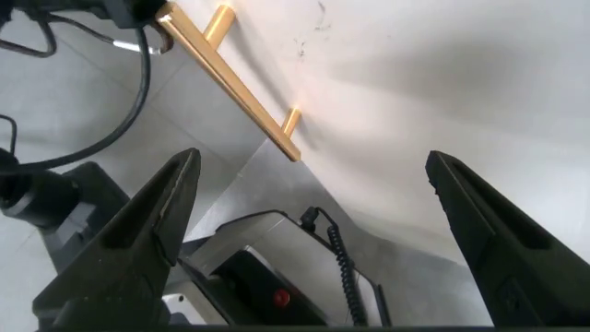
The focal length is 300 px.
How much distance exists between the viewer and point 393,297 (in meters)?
0.703

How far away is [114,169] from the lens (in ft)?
2.729

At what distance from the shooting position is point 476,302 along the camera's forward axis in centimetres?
62.9
